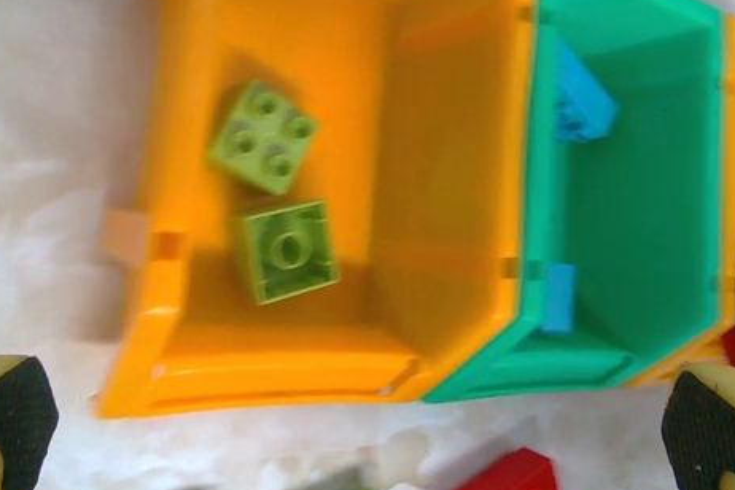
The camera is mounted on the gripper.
- Would a small pan to the left move the blue studded plastic brick at <557, 320> closer to the edge of the picture? Answer in JSON.
- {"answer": "yes"}
- If the blue studded plastic brick at <557, 320> were pushed to the left in the image, would it end up nearer the photo's centre? Answer in JSON.
- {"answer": "yes"}
